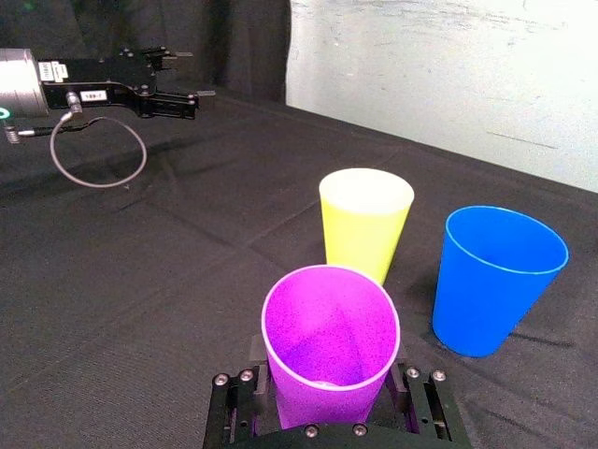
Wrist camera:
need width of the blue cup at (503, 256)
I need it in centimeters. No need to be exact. 6 centimeters
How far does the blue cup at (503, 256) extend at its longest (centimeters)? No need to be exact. 9 centimeters
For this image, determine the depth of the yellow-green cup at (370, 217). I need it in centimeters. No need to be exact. 22 centimeters
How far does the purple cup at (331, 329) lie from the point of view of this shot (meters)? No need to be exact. 0.19 meters
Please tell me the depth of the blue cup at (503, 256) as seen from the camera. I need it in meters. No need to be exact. 0.24 meters
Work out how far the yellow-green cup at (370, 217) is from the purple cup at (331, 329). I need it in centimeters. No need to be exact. 7 centimeters
